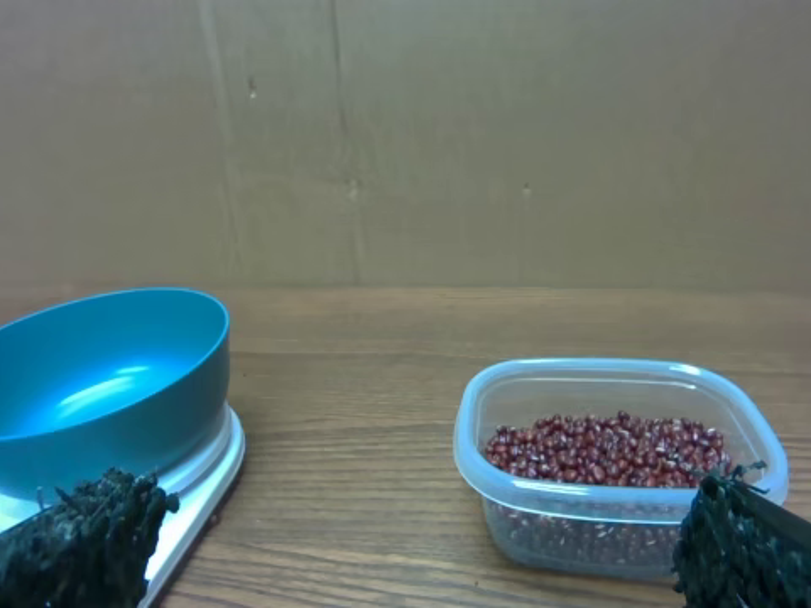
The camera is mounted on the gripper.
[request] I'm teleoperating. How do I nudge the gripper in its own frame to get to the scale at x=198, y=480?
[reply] left by 14.1 cm / down by 16.5 cm / forward by 18.3 cm
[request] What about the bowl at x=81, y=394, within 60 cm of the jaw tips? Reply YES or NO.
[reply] YES
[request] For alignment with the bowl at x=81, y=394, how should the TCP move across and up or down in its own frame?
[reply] left by 24.6 cm / down by 14.7 cm
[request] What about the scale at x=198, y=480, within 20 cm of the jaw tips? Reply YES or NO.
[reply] NO
